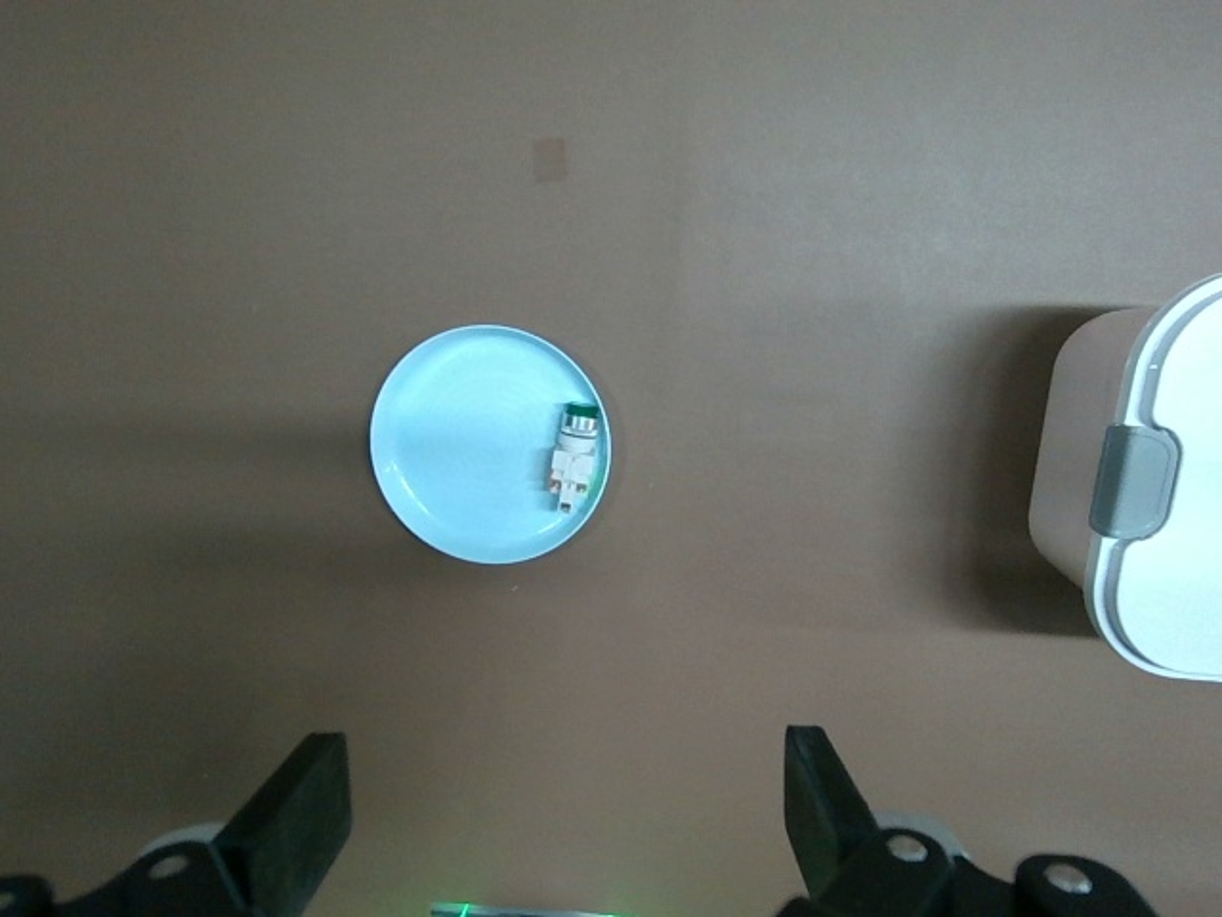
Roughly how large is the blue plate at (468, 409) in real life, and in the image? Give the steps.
Actual size ≈ 18.5 cm
Edge pixels: (371, 444), (610, 444)
Size in pixels = 610 - 371 = 239 px
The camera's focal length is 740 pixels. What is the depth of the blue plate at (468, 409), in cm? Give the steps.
Depth = focal length × actual size / size in pixels = 740 × 18.5 / 239 = 57.3 cm
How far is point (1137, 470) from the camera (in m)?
0.412
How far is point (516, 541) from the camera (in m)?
0.593
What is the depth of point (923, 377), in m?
0.557
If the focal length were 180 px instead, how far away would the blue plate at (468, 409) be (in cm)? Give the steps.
Depth = focal length × actual size / size in pixels = 180 × 18.5 / 239 = 13.9 cm
